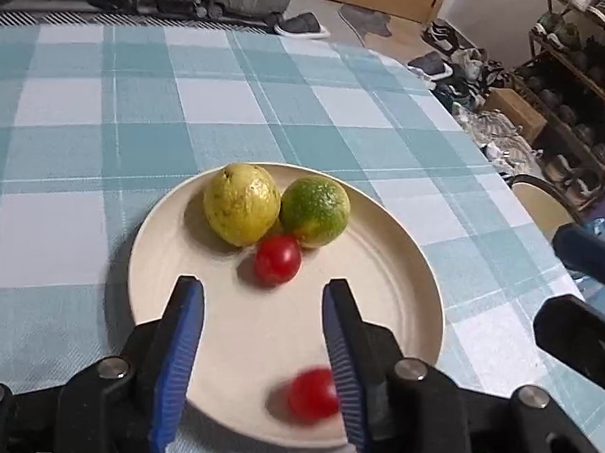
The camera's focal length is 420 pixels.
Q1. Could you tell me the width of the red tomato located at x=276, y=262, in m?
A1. 0.033 m

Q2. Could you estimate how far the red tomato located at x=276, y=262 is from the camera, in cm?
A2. 28.8 cm

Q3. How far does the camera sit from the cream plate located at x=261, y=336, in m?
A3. 0.270 m

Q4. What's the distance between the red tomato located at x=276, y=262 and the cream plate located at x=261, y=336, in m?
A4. 0.052 m

